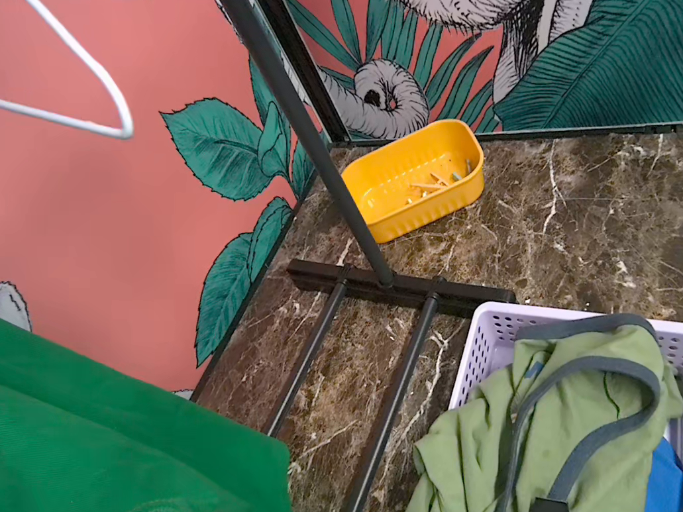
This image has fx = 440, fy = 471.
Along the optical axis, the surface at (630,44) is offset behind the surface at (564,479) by 11.8 inches.
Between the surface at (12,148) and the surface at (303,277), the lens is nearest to the surface at (12,148).
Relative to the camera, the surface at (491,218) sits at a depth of 27.3 inches.
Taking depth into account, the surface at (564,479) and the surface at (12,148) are 26.7 inches apart.
